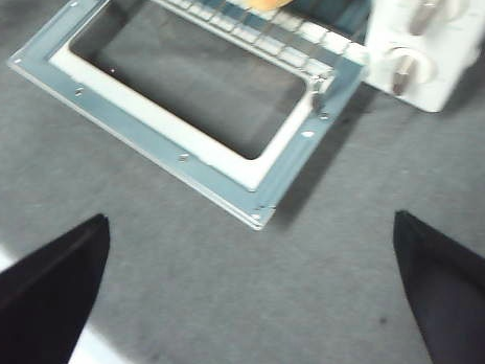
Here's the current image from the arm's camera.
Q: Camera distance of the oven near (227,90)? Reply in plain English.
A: 0.457 metres or so.
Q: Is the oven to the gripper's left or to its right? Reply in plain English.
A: Left, as far as I can tell.
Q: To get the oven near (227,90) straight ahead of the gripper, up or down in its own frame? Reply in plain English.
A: You'd move down.
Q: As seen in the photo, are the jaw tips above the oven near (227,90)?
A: No.
